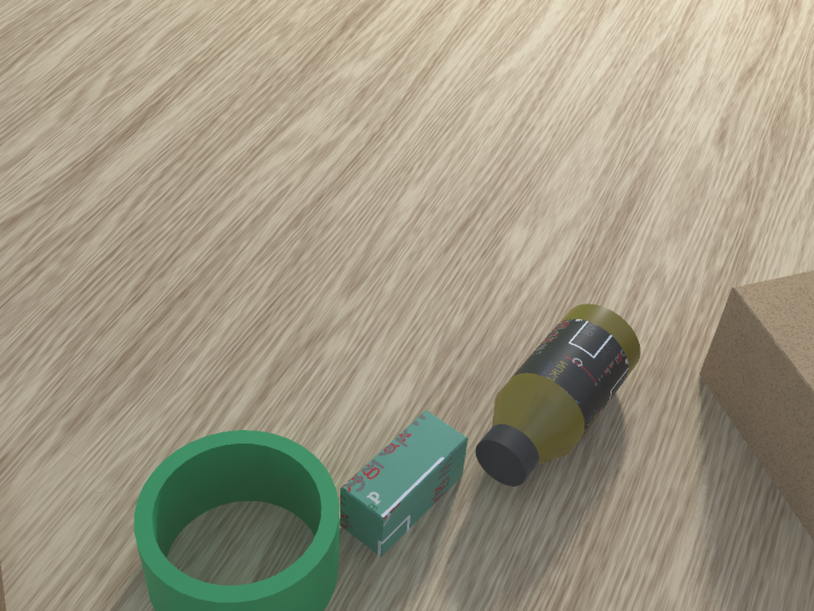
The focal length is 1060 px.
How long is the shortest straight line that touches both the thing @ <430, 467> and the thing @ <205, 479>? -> 0.6cm
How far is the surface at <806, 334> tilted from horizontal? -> 0°
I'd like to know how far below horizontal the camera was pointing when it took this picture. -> 45°
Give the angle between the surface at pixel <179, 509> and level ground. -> 90°
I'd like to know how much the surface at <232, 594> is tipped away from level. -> 0°
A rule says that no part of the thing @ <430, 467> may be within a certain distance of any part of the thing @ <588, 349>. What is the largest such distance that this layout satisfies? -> 0.5cm
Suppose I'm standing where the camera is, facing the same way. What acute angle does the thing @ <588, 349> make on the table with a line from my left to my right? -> 55°
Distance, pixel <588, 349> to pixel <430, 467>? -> 11.1cm
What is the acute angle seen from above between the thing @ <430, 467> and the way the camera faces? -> 37°
